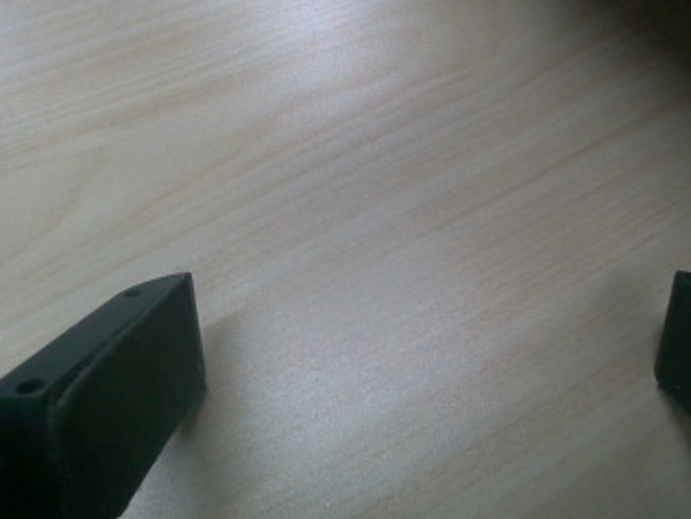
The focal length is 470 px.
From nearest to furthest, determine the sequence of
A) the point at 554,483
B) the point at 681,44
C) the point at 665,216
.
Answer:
the point at 554,483, the point at 665,216, the point at 681,44

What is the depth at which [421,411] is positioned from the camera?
0.366 ft

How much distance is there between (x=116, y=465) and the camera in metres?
0.067

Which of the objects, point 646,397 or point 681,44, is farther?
point 681,44

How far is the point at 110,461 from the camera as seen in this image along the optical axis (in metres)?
0.066

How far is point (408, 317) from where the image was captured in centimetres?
12.1

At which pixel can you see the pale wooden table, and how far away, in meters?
(356, 162), 0.142 meters

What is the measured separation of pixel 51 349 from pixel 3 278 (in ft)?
0.278

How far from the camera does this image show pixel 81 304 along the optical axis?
5.07 inches

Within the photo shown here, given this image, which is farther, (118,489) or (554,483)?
(554,483)

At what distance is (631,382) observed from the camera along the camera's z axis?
11.0 centimetres

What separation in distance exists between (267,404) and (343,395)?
0.060 ft

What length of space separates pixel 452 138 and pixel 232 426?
0.332 feet

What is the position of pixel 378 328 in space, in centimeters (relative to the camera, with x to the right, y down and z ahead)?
(0.9, 1.8, 12.0)

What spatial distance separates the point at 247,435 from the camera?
11.3 cm

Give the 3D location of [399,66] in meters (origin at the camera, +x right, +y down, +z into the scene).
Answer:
(0.018, -0.064, 0.156)

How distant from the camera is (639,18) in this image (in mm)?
161
